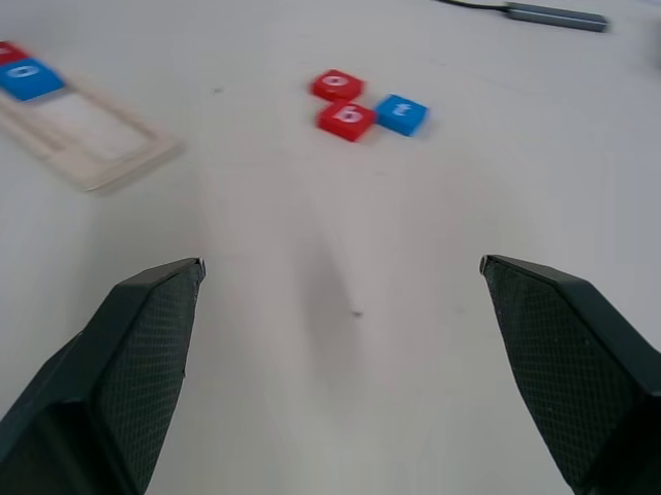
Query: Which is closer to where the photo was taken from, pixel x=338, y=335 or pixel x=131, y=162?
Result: pixel x=338, y=335
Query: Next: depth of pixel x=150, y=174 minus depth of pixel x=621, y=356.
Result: 18.4 centimetres
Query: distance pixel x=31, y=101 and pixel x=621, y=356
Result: 33.2 centimetres
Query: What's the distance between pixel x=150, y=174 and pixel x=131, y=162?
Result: 1.4 centimetres
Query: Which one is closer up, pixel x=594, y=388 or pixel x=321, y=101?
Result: pixel x=594, y=388
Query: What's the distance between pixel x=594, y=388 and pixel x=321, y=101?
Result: 28.5 centimetres
